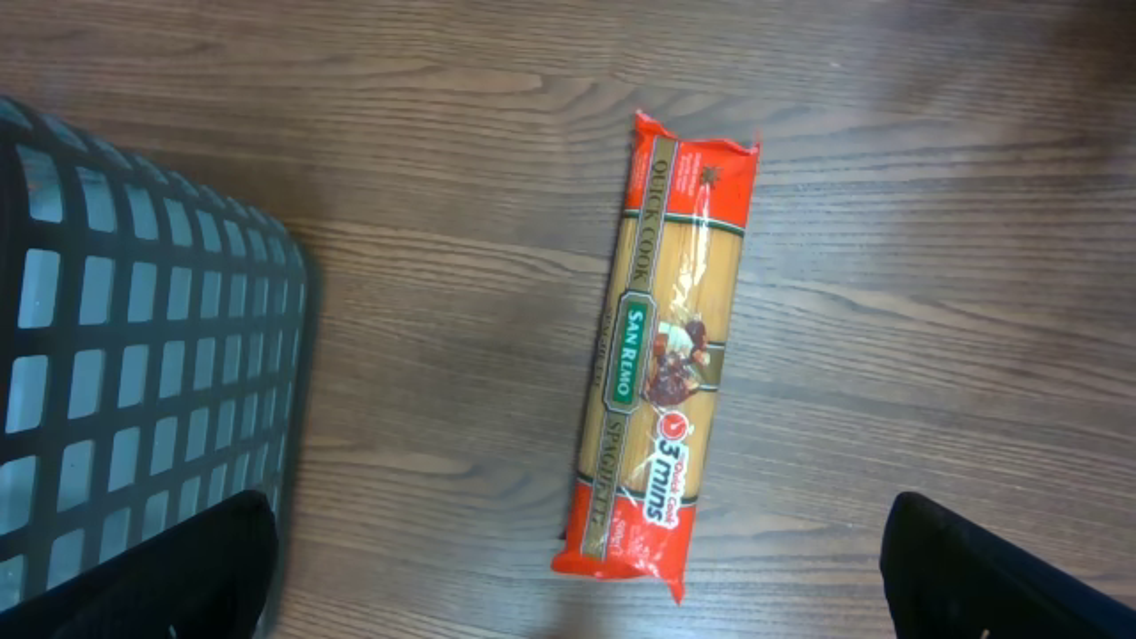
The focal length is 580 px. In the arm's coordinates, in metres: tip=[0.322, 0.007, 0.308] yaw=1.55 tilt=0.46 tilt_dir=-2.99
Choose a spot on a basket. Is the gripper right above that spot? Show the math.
Basket: at (162, 302)
Spot straight below the gripper: (606, 373)
Offset right in the image ≈ -0.194 m
Offset up in the image ≈ 0.040 m
Image right, in the arm's axes = (cos(yaw), sin(yaw)) = (cos(1.55), sin(1.55)) = (0.021, 1.000)
Image up, in the arm's axes = (-sin(yaw), cos(yaw)) = (-1.000, 0.021)
Move = offset right × image right + offset up × image up = -0.194 × (0.021, 1.000) + 0.040 × (-1.000, 0.021) = (-0.044, -0.193) m
Target = tip + move = (0.322, 0.007) + (-0.044, -0.193) = (0.278, -0.186) m
Length of the move = √((-0.044)² + (-0.193)²) = 0.198 m
Lined up (within 0.02 m)? 0.198 ≥ 0.02, so no
